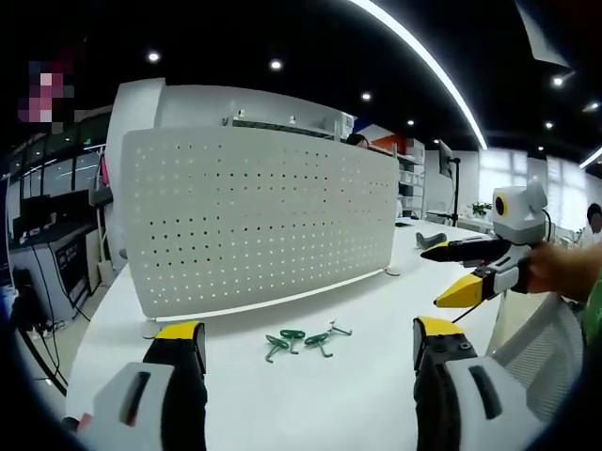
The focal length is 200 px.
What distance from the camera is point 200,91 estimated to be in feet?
6.638

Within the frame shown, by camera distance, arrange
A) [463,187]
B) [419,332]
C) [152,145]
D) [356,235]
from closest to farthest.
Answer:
1. [419,332]
2. [152,145]
3. [356,235]
4. [463,187]

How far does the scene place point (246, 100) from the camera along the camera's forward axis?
2417 millimetres

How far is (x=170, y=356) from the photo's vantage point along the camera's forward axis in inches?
2.38

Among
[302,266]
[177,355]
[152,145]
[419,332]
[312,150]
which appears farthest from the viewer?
[302,266]

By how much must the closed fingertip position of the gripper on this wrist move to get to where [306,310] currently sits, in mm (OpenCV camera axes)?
(2, 125, 286)

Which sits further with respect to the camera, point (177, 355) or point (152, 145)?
point (152, 145)

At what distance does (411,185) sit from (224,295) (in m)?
4.479

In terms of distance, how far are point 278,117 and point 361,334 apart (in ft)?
10.353

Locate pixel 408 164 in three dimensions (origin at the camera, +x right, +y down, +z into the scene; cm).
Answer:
(256.3, -163.5, 432.3)

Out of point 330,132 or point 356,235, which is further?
point 330,132

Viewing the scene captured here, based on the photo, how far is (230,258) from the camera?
0.359 meters

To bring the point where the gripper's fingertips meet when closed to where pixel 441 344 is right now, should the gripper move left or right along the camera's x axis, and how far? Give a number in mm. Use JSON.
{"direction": "right", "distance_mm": 68}

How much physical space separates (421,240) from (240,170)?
2.759ft

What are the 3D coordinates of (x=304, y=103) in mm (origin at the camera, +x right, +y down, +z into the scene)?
(-34, -2163, 2914)

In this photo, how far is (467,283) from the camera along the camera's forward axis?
132mm

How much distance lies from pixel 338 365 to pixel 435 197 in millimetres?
5694

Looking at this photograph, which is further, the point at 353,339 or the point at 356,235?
the point at 356,235

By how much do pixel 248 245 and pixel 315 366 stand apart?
0.250m

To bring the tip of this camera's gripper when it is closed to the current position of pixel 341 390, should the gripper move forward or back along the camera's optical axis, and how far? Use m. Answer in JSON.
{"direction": "forward", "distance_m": 0.081}

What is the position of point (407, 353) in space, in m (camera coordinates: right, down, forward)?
(0.175, 0.214, 0.262)

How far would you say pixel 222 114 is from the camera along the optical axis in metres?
2.291

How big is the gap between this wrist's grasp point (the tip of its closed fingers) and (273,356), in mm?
219

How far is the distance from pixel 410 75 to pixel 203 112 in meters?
3.224

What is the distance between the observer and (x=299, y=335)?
0.313m

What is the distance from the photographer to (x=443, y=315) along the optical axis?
1.152ft

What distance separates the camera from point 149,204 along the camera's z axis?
0.854 ft
